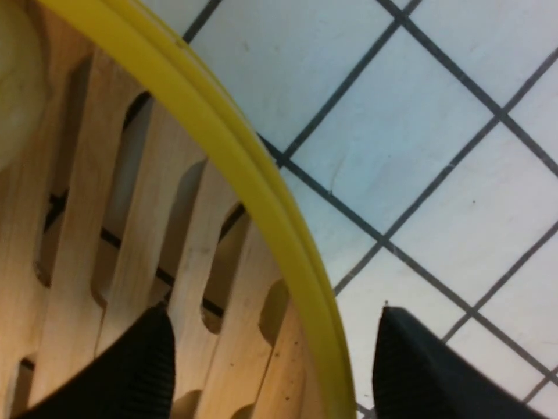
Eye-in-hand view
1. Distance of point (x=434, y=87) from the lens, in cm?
~14 cm
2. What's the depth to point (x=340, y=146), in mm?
~138 mm
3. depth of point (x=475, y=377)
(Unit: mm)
~86 mm
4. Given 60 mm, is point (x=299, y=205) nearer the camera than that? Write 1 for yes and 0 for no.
0
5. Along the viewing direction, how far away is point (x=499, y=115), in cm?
~14 cm
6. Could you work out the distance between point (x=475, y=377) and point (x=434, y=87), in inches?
~3 in
